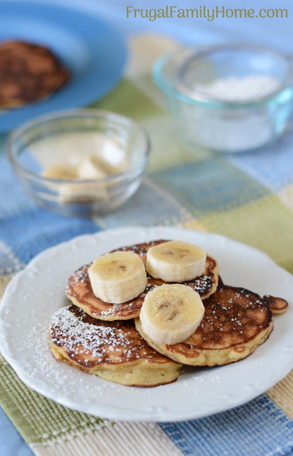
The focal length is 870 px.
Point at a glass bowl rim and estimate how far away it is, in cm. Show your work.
Position in the image: (77, 114)
Endpoints: (6, 144), (150, 145)
Size in pixels = √((150 − 6)² + (145 − 144)²) = 144 px
Actual size ≈ 10.0 cm
Distance from the camera = focal length × actual size / size in pixels = 870 × 10.0 / 144 = 60.4 cm
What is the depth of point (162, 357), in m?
0.416
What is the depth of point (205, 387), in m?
0.410
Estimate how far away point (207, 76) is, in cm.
67.6
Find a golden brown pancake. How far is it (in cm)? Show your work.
Position in the image: (133, 306)
Endpoints: (70, 299), (218, 275)
Size in pixels = √((218 − 70)² + (299 − 275)²) = 150 px
Actual size ≈ 7.6 cm
Distance from the camera = focal length × actual size / size in pixels = 870 × 7.6 / 150 = 44.1 cm
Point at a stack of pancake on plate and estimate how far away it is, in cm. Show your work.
Position in the image: (136, 349)
Endpoints: (50, 336), (286, 308)
Size in pixels = √((286 − 50)² + (336 − 308)²) = 238 px
Actual size ≈ 11.6 cm
Distance from the camera = focal length × actual size / size in pixels = 870 × 11.6 / 238 = 42.4 cm
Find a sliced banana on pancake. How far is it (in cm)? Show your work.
Position in the image: (171, 313)
Endpoints: (144, 331), (198, 295)
Size in pixels = √((198 − 144)² + (331 − 295)²) = 65 px
Actual size ≈ 3.1 cm
Distance from the camera = focal length × actual size / size in pixels = 870 × 3.1 / 65 = 41.5 cm
